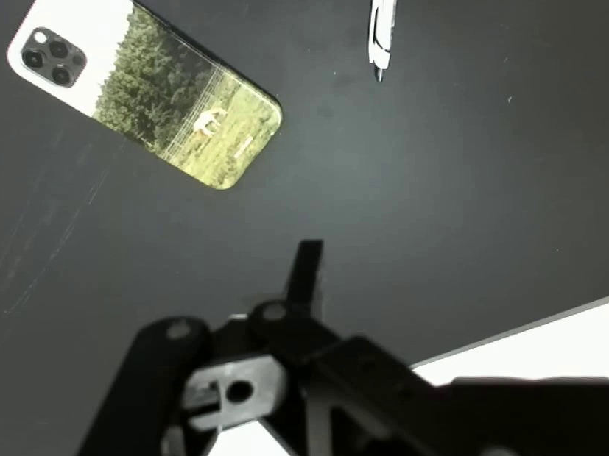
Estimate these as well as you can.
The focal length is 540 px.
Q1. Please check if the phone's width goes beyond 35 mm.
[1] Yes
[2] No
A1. 1

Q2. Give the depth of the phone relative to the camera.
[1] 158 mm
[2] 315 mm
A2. 2

